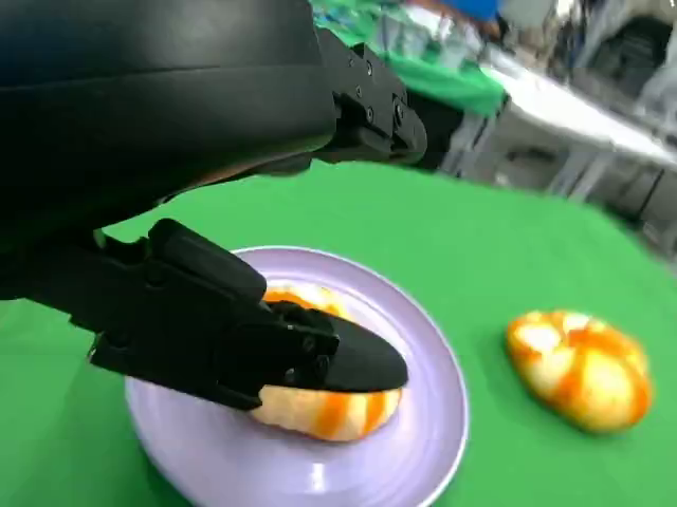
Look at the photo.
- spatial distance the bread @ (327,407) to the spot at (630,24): 135.2 inches.
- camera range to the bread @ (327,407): 8.2 inches.
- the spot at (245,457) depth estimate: 8.0 inches.
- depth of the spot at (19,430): 7.4 inches.
